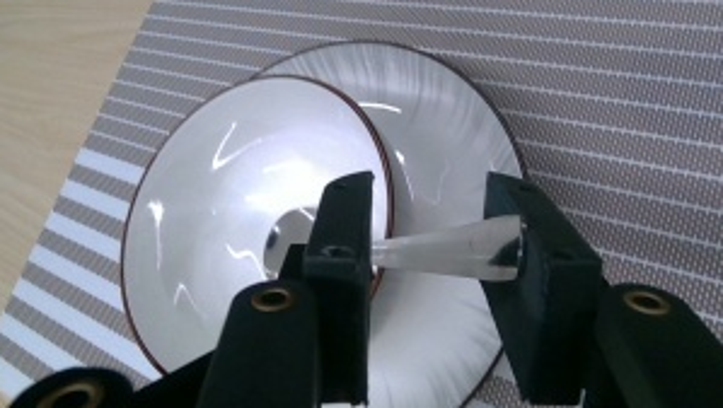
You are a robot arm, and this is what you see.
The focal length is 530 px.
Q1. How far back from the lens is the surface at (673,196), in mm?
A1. 198 mm

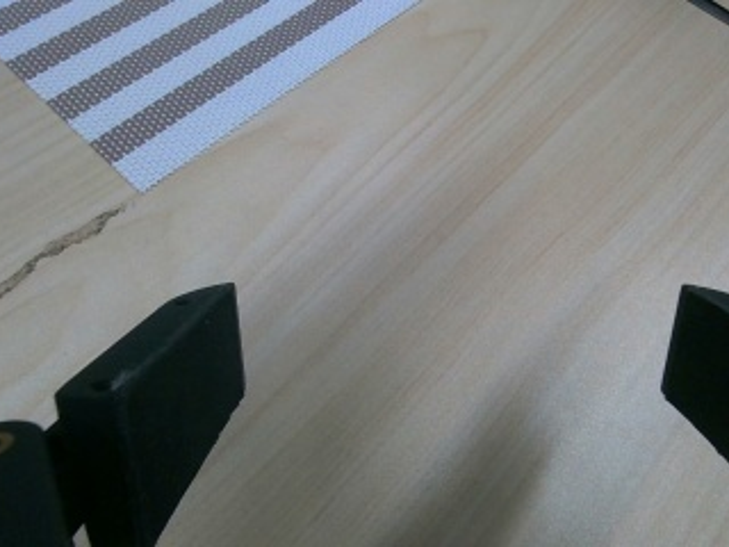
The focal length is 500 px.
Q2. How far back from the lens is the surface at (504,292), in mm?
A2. 142 mm

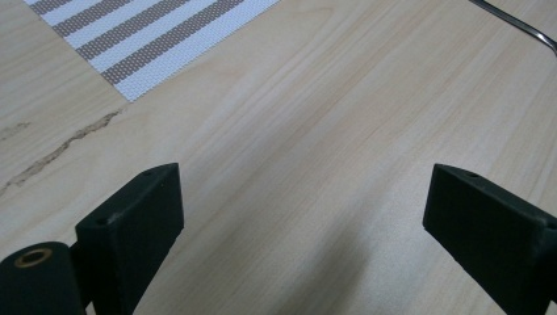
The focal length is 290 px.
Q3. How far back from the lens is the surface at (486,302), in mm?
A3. 121 mm

